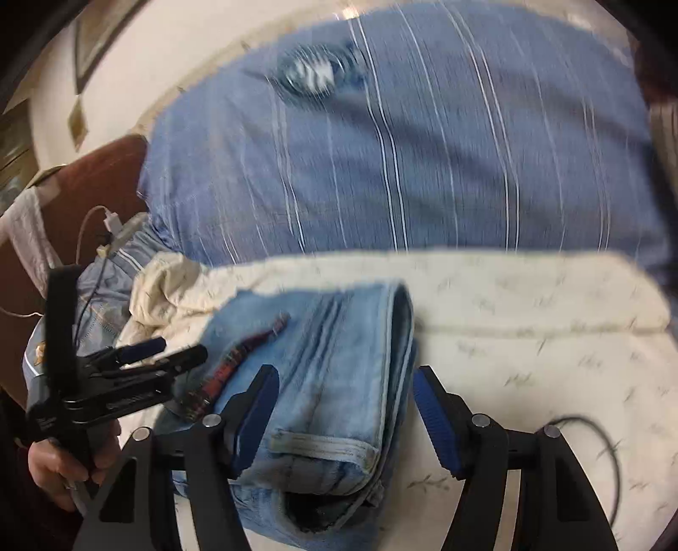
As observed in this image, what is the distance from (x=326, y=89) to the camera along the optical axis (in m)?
0.288

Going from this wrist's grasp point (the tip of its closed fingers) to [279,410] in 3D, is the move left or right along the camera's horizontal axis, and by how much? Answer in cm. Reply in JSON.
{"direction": "left", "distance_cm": 4.0}

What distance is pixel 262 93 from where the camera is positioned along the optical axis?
0.318 meters

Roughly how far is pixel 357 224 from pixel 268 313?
0.190 metres

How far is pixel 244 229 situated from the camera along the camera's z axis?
413mm

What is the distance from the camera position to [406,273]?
0.313m

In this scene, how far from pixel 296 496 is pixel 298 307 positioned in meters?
0.150

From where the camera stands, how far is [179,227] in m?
0.452

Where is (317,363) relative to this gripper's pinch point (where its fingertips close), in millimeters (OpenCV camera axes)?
(-19, 7, 43)

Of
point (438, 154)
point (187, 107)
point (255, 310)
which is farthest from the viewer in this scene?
point (187, 107)

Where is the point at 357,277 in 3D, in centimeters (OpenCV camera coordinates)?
(1.7, -2.6, 32.9)

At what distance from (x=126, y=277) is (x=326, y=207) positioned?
42.7 cm

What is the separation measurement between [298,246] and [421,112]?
0.877ft

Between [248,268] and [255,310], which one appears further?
[248,268]

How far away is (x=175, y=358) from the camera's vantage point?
0.164m

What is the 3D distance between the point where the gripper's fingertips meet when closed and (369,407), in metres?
0.028

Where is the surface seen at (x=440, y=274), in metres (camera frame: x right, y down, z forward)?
(0.114, -0.028, 0.292)

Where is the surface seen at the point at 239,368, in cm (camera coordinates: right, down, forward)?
(-8.0, 5.4, 18.3)

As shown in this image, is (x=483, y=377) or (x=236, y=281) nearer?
(x=483, y=377)

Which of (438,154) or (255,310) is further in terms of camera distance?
(438,154)

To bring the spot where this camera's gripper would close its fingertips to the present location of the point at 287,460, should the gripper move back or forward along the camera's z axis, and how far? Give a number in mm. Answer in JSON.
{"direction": "back", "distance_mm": 19}

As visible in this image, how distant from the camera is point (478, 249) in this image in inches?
12.02

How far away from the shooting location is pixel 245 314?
24.4 centimetres

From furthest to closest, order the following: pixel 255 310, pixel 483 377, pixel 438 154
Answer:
pixel 438 154
pixel 255 310
pixel 483 377

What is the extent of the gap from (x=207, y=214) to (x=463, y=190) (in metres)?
0.437

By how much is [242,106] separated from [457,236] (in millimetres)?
411

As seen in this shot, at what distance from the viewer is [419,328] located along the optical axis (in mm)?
242
